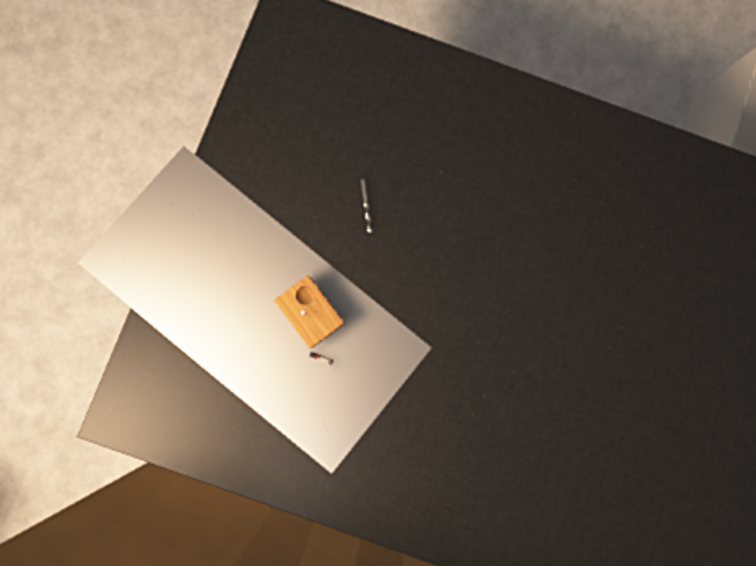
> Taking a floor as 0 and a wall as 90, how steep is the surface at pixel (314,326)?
0 deg
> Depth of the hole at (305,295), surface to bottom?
1.6 centimeters
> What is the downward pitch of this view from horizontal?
85 deg
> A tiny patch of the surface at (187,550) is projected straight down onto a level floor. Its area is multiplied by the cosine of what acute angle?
90 deg
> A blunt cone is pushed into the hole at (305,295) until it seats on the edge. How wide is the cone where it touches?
3.4 centimeters
